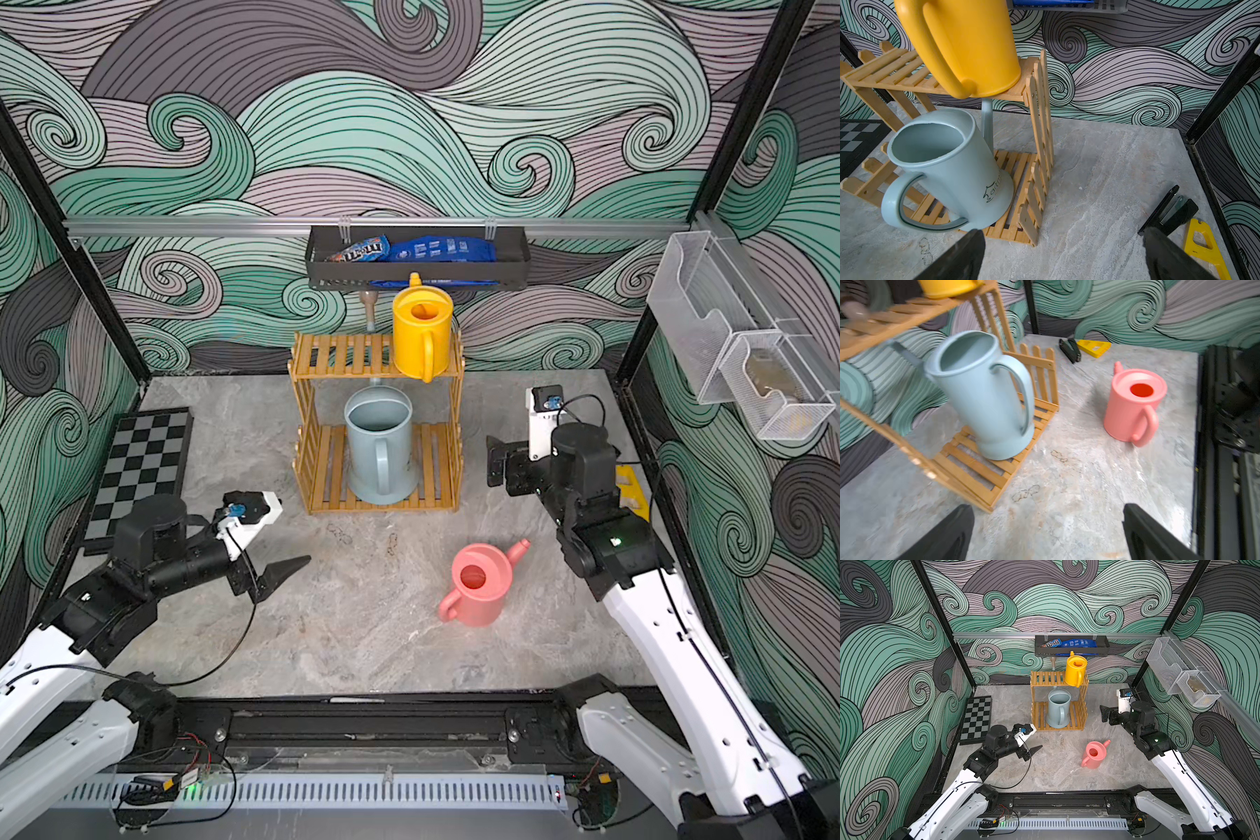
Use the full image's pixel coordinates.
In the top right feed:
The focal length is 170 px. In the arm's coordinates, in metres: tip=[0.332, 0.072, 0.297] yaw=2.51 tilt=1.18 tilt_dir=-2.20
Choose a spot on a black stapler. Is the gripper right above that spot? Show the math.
Black stapler: pixel (1170, 213)
Spot straight below the gripper: (1062, 279)
Gap right in the image: about 0.242 m
Gap up in the image: about 0.109 m
Image right, in the arm's axes = (cos(yaw), sin(yaw)) = (cos(2.51), sin(2.51)) = (-0.807, 0.590)
Image up, in the arm's axes = (-sin(yaw), cos(yaw)) = (-0.590, -0.807)
Move = gap right * image right + gap up * image up = 0.242 * (-0.807, 0.590) + 0.109 * (-0.590, -0.807) = (-0.260, 0.055) m
Target = tip + move = (0.332, 0.072) + (-0.260, 0.055) = (0.072, 0.127) m
Length of the move = sqrt((-0.260)^2 + 0.055^2) = 0.266 m
Lined up (within 0.02 m)? 0.266 >= 0.02, so no
